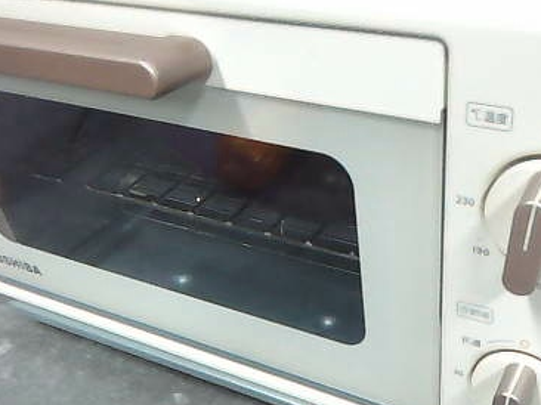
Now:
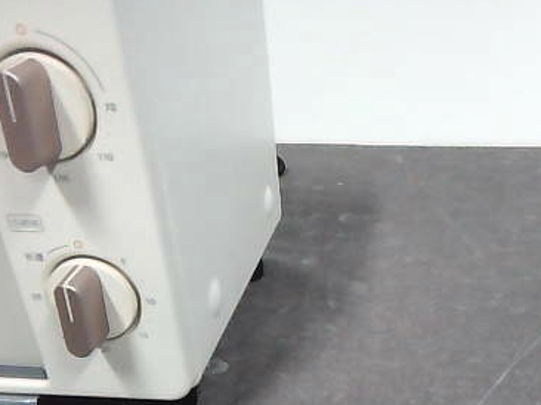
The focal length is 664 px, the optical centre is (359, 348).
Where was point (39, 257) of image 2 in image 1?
[476, 343]
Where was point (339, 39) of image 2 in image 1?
out of view
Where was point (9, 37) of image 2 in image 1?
[536, 144]
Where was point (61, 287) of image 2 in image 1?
[504, 395]
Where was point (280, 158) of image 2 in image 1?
out of view
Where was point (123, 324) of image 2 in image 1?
out of view
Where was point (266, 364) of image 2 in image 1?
out of view
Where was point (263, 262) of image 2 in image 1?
out of view
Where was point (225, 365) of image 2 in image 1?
out of view
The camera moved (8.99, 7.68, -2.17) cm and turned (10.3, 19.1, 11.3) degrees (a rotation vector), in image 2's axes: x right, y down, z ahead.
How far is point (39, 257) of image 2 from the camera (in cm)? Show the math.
Match in image 1: (476, 343)
Lens distortion: small
With the camera's turn undone = (476, 343) rotated by (-10.3, -19.1, -11.3) degrees = (262, 463)
Disparity in x = 262 − 39 = 223 px
Pixels from centre = 262 − 359 = -97 px
Depth = (focal length × move right − pixels from centre × move ahead) / disparity = (664 × 8.99 − (-97) × (-2.17)) / 223 = (5969.36 − 210.49) / 223 = 5758.87 / 223 = 25.8 cm
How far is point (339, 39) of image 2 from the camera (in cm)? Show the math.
Match in image 1: out of view, so can't triangulate
Estimated depth ≈ 64.2 cm
